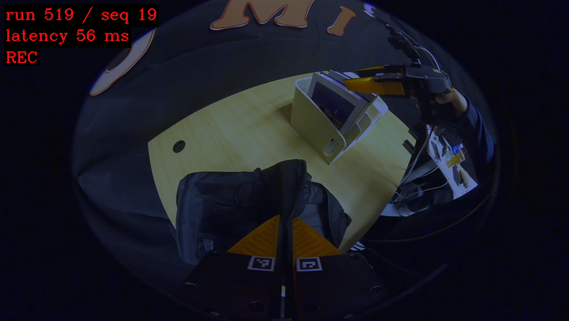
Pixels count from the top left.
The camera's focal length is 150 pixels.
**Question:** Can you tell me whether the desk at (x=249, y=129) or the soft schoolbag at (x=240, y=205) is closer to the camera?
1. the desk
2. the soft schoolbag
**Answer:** 2.

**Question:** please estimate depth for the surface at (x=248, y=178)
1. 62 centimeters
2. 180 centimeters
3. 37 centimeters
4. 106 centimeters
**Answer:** 3.

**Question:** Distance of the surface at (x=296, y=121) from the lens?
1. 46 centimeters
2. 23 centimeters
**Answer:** 1.

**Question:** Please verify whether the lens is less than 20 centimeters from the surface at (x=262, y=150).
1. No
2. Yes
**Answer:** 1.

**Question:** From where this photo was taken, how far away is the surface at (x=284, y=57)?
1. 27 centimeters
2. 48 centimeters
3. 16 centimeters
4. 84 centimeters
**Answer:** 2.

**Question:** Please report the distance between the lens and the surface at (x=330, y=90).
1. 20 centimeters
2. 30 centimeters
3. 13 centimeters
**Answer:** 2.

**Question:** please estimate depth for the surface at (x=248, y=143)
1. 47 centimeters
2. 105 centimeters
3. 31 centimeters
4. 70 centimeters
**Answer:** 1.

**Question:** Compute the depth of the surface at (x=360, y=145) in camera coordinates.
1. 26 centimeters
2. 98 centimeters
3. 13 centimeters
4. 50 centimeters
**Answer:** 4.

